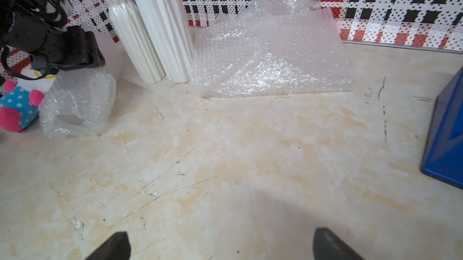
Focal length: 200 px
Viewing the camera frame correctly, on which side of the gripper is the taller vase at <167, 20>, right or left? left
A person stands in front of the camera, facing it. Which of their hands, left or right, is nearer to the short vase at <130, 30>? right
